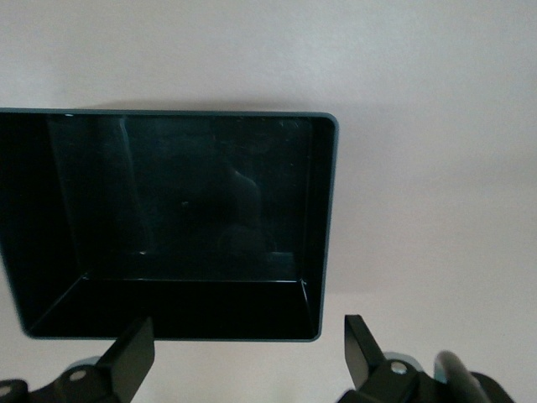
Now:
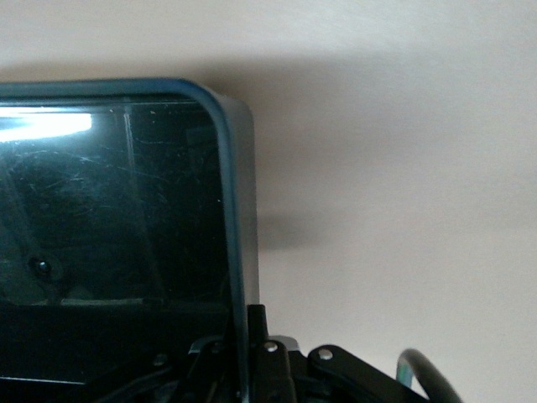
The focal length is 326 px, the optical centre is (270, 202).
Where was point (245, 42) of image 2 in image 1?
[267, 82]
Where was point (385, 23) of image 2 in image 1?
[346, 76]
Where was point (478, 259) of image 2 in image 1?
[404, 218]
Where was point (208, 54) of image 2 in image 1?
[244, 88]
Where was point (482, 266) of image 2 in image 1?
[407, 222]
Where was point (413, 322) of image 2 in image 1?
[367, 264]
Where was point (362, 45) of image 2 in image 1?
[334, 87]
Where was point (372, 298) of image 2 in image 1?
[340, 247]
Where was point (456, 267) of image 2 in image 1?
[392, 223]
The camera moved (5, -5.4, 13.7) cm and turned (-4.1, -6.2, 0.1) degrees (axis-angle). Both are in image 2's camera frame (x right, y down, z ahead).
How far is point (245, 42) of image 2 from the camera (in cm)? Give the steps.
Match in image 1: (267, 82)
Lens distortion: small
Corrected for the turn = (267, 82) rotated by (4.1, 6.2, -0.1) degrees = (303, 54)
Disparity in x = 303 - 245 = 58 px
Pixels from centre = 303 - 270 = 33 px
Depth = (focal length × move right - pixels from centre × move ahead) / disparity = (326 × 5 - 33 × 13.7) / 58 = (1630 - 452.1) / 58 = 1177.9 / 58 = 20.3 cm
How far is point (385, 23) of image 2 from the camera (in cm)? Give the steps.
Match in image 1: (346, 76)
Lens distortion: small
Corrected for the turn = (346, 76) rotated by (4.1, 6.2, -0.1) degrees = (387, 44)
Disparity in y = 44 - 23 = 21 px
Pixels from centre = 44 - 202 = -158 px
Depth = (focal length × move down - pixels from centre × move ahead) / disparity = (326 × (-5.4) - (-158) × 13.7) / 21 = (-1760.4 - (-2164.6)) / 21 = 404.2 / 21 = 19.2 cm
